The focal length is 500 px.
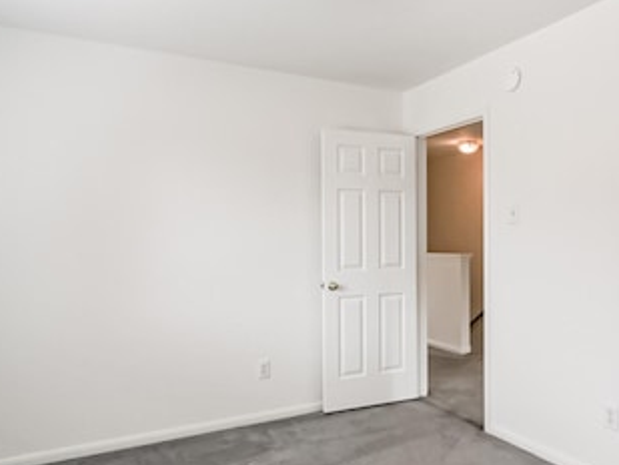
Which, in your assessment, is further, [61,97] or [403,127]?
[403,127]

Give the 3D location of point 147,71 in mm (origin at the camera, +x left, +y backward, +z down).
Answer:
(1000, -3249, -1018)

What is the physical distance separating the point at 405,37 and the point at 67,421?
3.01 metres

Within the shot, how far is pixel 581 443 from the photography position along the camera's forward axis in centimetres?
253

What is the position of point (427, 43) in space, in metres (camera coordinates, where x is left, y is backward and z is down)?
(-0.74, -3.00, -1.16)

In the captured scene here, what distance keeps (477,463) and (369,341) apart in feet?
3.99

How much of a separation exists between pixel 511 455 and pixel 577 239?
1312 mm

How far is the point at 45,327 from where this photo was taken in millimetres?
3009

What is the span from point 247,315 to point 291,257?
1.68 ft

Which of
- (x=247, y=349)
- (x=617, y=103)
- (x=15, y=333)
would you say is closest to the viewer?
(x=617, y=103)

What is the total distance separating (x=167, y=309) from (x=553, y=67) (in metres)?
2.74

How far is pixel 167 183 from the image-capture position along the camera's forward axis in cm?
329

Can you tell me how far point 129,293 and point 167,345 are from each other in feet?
1.34

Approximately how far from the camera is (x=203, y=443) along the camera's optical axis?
10.4 feet

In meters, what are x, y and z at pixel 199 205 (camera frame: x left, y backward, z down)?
(0.70, -3.37, -0.18)

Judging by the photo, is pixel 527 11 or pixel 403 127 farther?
pixel 403 127

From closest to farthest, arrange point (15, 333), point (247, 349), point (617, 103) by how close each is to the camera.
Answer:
point (617, 103), point (15, 333), point (247, 349)

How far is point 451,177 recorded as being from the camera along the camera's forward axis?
6.61m

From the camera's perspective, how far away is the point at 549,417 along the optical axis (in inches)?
107

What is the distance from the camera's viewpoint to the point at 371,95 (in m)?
3.94

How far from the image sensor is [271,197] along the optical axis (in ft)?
11.7

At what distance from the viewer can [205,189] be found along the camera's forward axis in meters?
3.39

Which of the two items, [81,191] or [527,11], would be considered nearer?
[527,11]
